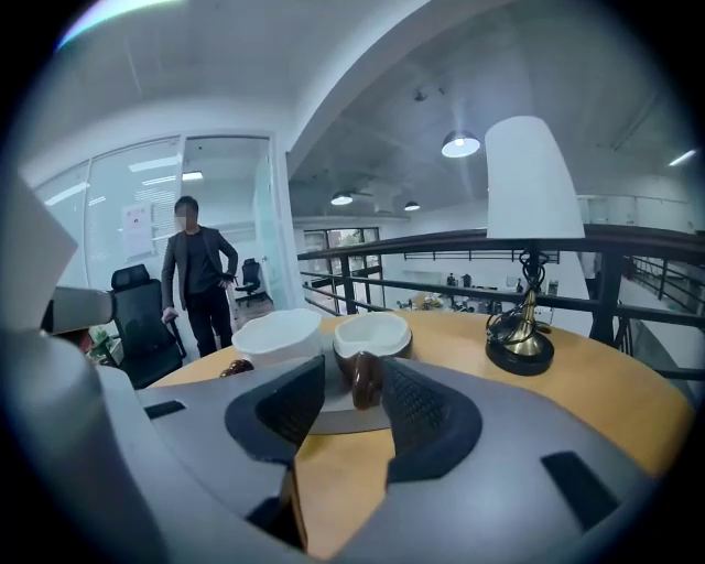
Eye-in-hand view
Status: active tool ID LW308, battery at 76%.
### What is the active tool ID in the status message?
LW308

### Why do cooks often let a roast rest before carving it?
Resting lets the juices settle back into the meat so that less runs out when it is cut.

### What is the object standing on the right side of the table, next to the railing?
It is a table lamp with a white shade.

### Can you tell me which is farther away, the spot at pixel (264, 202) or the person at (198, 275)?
The spot at pixel (264, 202).

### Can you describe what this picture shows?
A gripper reaches toward white cups with brown handles on a round wooden table in an office, with a person standing by a chair in the background.

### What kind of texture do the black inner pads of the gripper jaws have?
A bumpy, textured grip pattern

